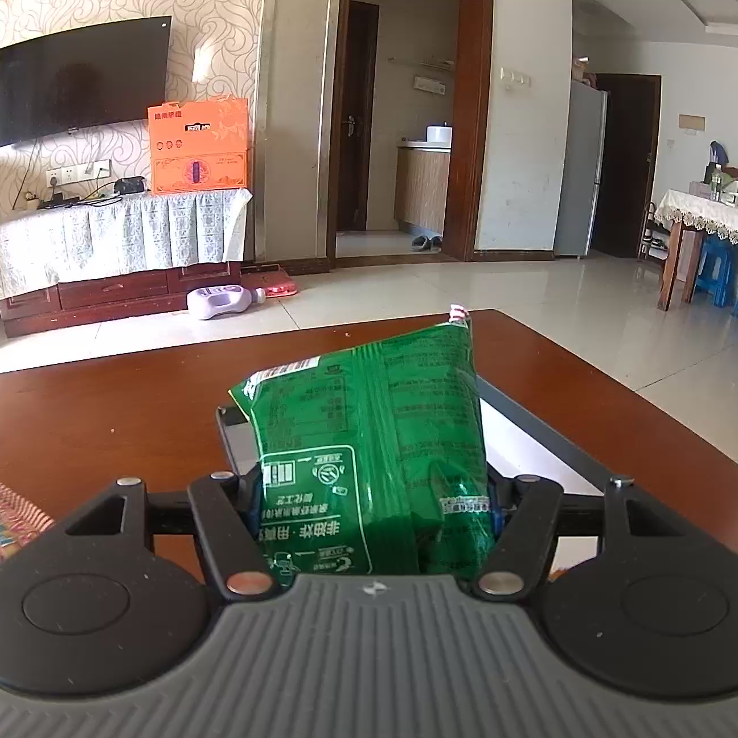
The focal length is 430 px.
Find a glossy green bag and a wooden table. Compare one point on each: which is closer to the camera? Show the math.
Glossy green bag: pixel (372, 433), depth ≈ 10.4 cm
Wooden table: pixel (93, 422), depth ≈ 27.2 cm
Depths: 10.4 < 27.2
Answer: glossy green bag
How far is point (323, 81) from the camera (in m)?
1.833
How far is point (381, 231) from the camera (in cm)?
351.9
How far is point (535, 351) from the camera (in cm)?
43.3
